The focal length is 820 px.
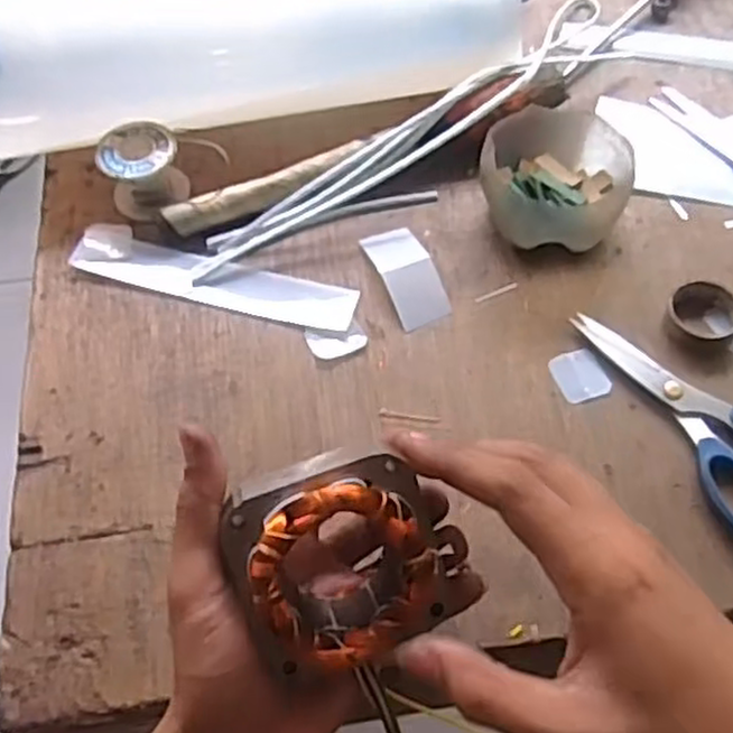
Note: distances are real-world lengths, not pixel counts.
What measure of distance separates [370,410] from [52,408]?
18.3 cm

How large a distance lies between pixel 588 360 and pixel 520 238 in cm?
9.1

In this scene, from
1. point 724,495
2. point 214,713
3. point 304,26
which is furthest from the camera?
point 304,26

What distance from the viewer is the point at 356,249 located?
53.3 centimetres

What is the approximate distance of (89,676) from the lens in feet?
1.314

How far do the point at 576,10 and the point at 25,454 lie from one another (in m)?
0.531

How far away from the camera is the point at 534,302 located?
19.82 inches

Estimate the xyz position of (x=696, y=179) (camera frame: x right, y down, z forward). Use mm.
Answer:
(225, -126, 550)

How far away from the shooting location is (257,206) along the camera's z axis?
53.9cm

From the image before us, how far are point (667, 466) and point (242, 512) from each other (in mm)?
241

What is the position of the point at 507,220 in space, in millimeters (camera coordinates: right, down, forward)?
(89, -91, 510)

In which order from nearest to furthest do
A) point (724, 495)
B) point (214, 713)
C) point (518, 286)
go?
point (214, 713)
point (724, 495)
point (518, 286)

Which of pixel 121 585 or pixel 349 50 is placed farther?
pixel 349 50

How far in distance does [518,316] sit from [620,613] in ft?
0.830

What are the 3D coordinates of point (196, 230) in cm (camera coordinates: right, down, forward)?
(-10.9, -8.8, 53.5)

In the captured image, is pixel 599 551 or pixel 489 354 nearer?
pixel 599 551

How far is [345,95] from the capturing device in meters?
0.664

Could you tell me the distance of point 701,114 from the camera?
1.912 feet

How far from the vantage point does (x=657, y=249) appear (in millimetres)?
522

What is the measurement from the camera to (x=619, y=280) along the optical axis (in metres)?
0.510

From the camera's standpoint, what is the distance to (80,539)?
437mm

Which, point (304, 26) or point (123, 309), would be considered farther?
point (304, 26)

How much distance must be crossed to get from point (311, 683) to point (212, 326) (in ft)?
0.771
